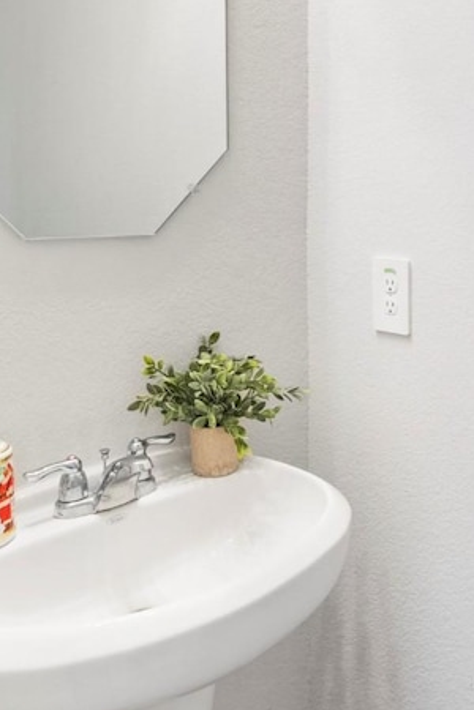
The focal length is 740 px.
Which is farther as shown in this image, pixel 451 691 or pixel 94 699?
pixel 451 691

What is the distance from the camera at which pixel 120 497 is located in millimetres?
1140

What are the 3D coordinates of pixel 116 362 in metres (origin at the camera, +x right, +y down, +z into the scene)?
(-0.18, 0.01, 1.19)

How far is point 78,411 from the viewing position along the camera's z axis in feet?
3.80

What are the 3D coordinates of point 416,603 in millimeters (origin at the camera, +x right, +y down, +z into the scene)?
(300, 405, 1249)

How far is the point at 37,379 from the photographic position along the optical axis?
111 centimetres

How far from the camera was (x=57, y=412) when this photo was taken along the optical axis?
1139 mm

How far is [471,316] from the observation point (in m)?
1.08

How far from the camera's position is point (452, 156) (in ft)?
3.51

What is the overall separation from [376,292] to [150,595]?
0.58 m

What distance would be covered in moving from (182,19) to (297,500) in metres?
0.79

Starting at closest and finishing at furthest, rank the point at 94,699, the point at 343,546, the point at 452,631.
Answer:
the point at 94,699
the point at 343,546
the point at 452,631

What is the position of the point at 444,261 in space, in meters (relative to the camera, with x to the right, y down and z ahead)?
(0.32, -0.15, 1.11)

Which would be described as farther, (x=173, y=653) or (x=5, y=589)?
(x=5, y=589)

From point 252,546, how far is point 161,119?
68 cm

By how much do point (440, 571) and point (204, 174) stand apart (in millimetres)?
752

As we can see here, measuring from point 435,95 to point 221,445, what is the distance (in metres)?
0.64

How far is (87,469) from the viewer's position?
117 cm

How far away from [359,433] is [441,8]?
72 centimetres

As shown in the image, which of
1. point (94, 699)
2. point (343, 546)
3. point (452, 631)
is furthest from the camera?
point (452, 631)

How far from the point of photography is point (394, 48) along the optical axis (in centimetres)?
114

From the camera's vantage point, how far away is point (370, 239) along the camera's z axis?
124 cm

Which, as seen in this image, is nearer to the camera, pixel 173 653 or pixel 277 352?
pixel 173 653
